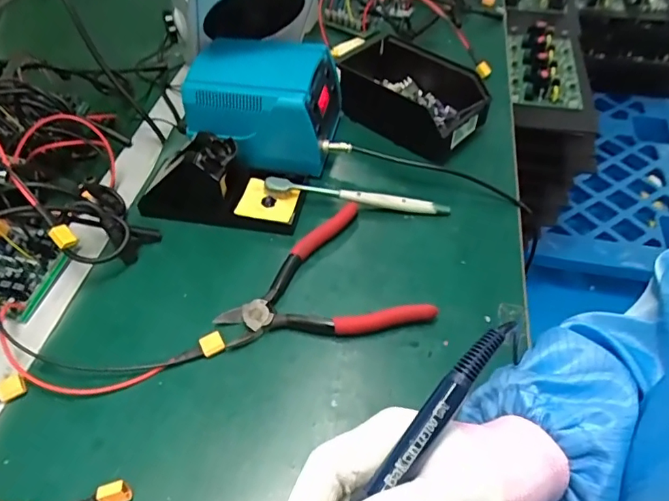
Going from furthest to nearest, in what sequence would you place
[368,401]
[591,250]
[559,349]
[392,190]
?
[591,250], [392,190], [368,401], [559,349]

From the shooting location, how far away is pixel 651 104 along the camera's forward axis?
6.315 ft

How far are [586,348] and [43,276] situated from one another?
1.455 feet

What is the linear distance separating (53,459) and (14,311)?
0.144 meters

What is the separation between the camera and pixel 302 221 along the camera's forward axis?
51.0cm

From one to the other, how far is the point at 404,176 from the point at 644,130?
5.453 ft

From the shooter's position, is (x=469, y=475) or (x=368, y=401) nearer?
(x=469, y=475)

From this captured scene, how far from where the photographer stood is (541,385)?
26.6 cm

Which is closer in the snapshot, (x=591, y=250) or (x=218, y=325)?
(x=218, y=325)

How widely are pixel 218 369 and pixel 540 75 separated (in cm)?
96.0

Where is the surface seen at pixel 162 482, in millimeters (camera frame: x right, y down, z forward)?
(-119, 161, 350)

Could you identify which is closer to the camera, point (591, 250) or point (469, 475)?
point (469, 475)

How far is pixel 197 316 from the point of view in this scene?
44.3 centimetres

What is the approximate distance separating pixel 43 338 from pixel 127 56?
96.0cm

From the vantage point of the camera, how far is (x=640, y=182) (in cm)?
157.1

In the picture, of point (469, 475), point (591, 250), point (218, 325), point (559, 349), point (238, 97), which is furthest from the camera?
point (591, 250)

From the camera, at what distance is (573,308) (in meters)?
1.478

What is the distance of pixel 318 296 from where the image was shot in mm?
453

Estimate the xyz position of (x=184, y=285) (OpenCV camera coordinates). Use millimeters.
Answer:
(-136, 32, 460)

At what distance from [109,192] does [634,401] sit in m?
0.484

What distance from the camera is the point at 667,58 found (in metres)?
1.893

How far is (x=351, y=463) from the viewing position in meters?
0.221

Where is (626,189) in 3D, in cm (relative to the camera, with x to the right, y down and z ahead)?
(89.3, -18.7, 155.0)
